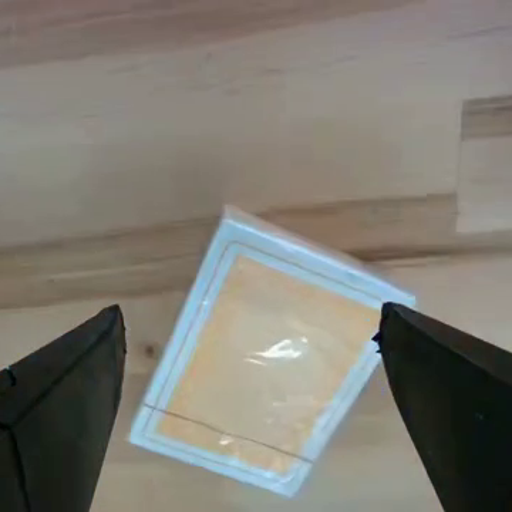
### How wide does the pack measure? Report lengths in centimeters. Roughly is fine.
I'd say 7 centimetres.

